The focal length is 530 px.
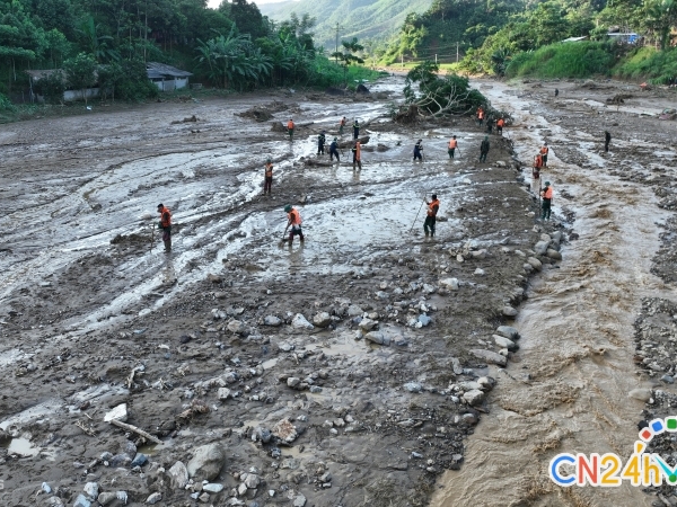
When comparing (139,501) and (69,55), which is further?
(69,55)

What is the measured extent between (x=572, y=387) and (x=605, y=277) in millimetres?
4767

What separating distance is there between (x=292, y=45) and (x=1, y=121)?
3490 centimetres

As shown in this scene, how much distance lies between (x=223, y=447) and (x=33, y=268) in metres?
7.91

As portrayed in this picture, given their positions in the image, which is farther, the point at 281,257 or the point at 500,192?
the point at 500,192

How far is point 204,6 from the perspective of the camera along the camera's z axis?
62807mm

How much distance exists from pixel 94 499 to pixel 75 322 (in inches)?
182

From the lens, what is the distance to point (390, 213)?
16.4 m

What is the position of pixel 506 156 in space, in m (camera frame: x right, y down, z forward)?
(7.55, -4.42, 24.27)

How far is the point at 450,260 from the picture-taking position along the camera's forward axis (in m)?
12.4

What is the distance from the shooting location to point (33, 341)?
28.5ft

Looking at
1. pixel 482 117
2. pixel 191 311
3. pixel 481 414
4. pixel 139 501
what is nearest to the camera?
pixel 139 501

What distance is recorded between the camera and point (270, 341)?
891 cm

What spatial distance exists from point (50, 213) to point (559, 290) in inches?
560

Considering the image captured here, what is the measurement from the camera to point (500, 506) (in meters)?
6.04

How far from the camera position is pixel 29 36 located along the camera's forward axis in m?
36.4

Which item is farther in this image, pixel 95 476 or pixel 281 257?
pixel 281 257

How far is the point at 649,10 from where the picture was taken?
5085 centimetres

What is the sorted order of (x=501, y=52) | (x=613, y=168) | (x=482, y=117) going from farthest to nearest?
1. (x=501, y=52)
2. (x=482, y=117)
3. (x=613, y=168)

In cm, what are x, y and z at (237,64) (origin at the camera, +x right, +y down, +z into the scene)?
(-977, -1823, 5017)

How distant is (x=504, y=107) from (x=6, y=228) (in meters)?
38.7

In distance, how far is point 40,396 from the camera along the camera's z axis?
24.0ft

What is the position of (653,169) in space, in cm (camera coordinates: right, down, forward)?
(1236, -331, 2142)
